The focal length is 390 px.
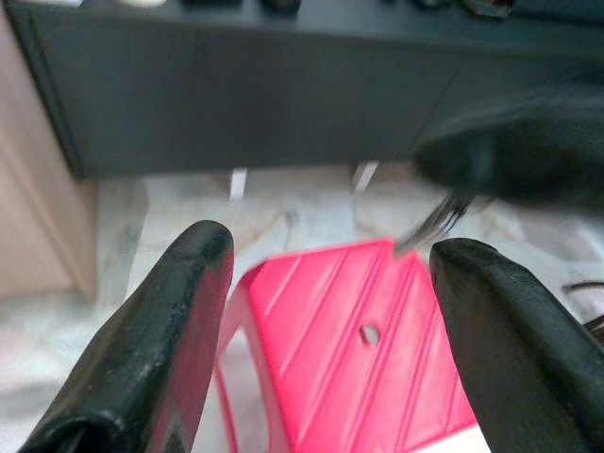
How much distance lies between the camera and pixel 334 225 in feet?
3.770

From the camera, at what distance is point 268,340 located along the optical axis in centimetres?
45.1

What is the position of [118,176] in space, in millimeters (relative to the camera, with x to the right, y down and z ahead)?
(-386, -99, 787)

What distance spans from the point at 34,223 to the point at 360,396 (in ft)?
1.769

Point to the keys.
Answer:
(436, 221)

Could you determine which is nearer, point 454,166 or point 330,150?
point 454,166

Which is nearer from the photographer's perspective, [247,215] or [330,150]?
[330,150]

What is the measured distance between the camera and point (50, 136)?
0.648 m

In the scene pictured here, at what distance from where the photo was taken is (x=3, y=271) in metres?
0.650

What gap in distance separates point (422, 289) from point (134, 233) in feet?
2.473

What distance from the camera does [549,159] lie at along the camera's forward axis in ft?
0.372

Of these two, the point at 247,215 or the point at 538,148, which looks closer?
the point at 538,148

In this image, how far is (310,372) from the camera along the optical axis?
1.429 feet

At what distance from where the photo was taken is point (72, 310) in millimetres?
842

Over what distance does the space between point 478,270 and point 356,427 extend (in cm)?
39.0

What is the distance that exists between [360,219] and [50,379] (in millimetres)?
867

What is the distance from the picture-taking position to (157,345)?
5.7 centimetres

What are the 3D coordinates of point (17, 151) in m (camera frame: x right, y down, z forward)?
(-0.399, -0.102, 0.526)
